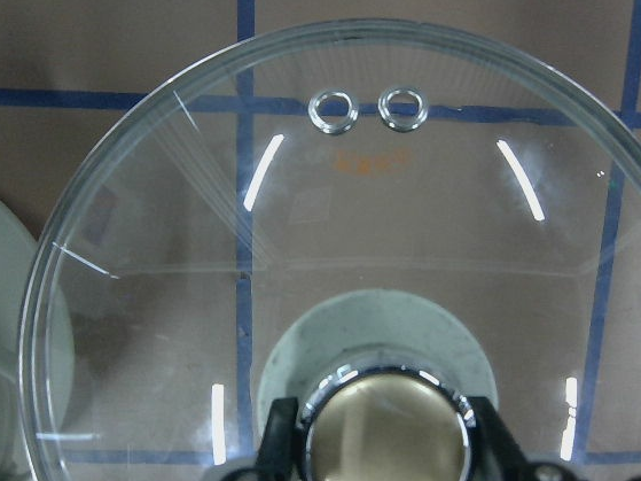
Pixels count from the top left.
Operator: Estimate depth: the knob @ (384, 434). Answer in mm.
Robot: 129
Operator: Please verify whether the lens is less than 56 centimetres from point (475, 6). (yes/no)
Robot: yes
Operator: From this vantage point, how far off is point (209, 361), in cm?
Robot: 35.7
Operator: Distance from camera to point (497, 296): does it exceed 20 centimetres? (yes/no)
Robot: yes
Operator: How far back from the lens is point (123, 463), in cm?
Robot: 34.9
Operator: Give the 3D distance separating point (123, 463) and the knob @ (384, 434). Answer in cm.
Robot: 27.9
